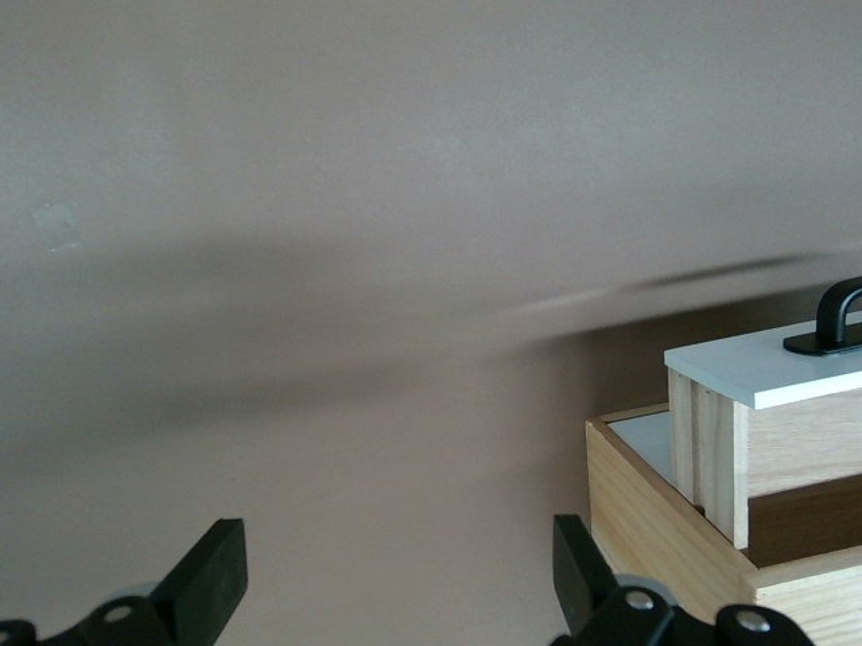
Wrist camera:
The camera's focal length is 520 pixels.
The in-plane displacement between the gripper axis and the handle amounts to 9.2 inches right and 1.8 inches up.
The remaining forward travel before the fingers are even with the handle is 5.2 inches.
